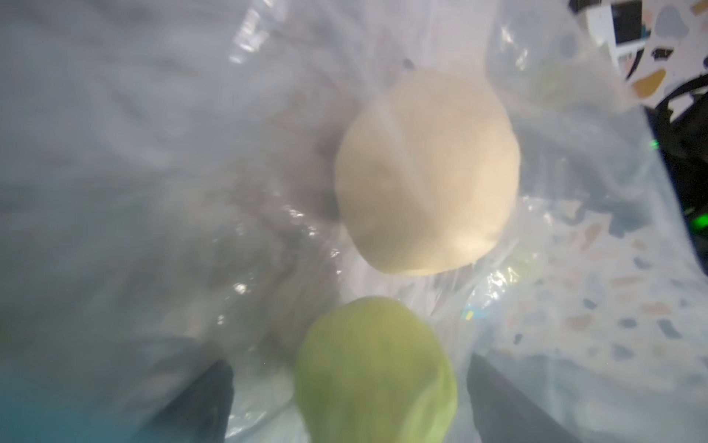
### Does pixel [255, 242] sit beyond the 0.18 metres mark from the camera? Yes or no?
no

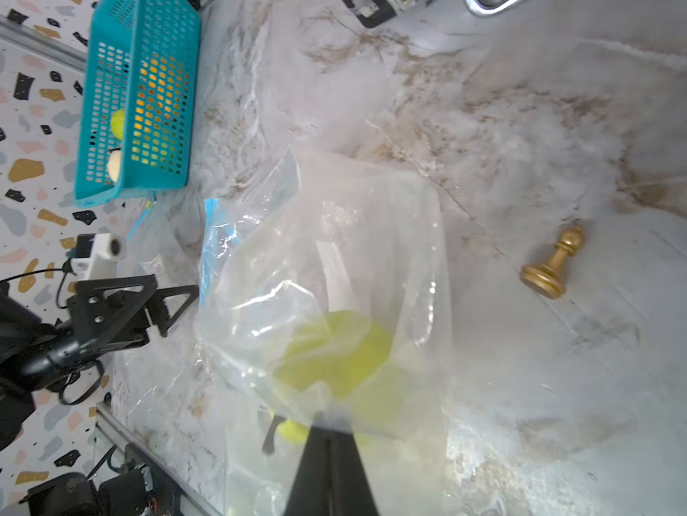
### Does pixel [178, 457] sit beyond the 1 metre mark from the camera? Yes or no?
no

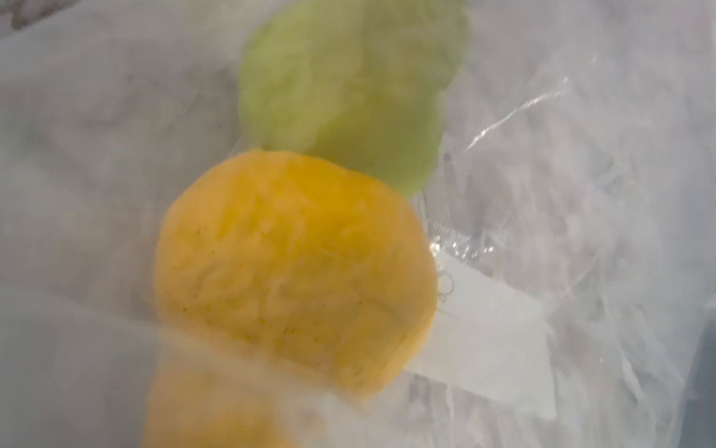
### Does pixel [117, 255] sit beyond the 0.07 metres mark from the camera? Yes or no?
yes

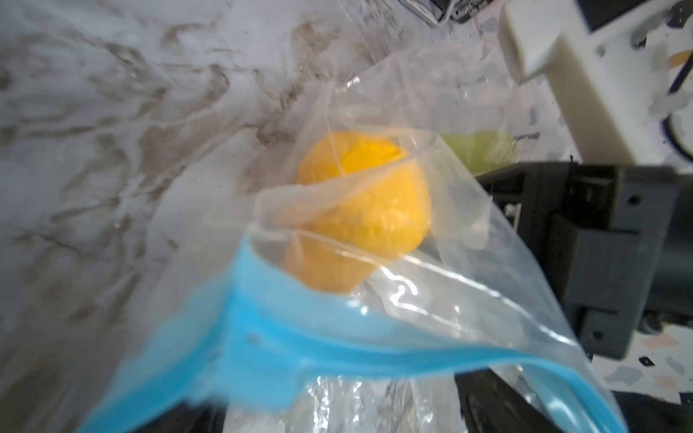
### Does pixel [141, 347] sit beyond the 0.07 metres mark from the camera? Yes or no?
yes

